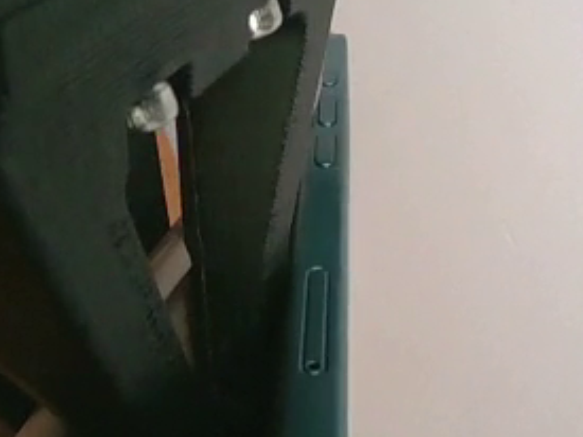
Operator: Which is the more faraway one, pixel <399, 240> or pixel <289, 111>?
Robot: pixel <399, 240>
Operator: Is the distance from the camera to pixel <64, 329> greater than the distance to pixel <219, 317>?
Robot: no
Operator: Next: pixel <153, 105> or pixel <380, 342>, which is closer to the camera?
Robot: pixel <153, 105>
